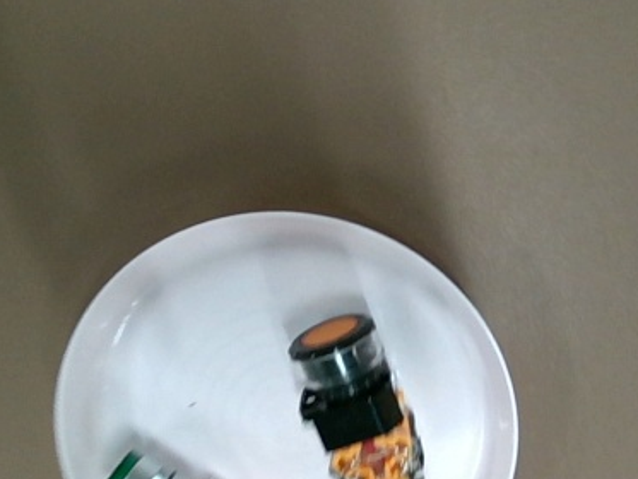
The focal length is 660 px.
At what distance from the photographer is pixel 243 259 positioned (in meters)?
0.260

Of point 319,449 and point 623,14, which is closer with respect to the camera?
point 623,14

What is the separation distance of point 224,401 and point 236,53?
0.136 meters

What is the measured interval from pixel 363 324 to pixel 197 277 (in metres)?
0.067

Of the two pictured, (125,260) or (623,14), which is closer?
(623,14)

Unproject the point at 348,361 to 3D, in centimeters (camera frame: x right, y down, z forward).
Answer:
(1.1, 4.5, 24.0)

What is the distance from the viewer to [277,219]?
9.89 inches

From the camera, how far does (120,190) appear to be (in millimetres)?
268

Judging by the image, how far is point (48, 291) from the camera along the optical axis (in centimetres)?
27.8

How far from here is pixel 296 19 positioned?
0.824ft

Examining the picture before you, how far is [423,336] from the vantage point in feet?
0.847

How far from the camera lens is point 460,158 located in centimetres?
25.3

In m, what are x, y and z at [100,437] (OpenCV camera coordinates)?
(-0.090, 0.082, 0.276)

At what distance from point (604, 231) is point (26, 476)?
266 mm

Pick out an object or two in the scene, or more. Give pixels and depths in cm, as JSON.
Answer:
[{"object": "white plate", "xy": [139, 337], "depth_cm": 26.9}, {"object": "switch", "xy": [351, 399], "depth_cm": 24.3}]

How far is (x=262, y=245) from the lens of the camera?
0.257 metres

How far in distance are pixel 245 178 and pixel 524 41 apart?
11.6 cm

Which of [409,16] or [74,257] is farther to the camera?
[74,257]
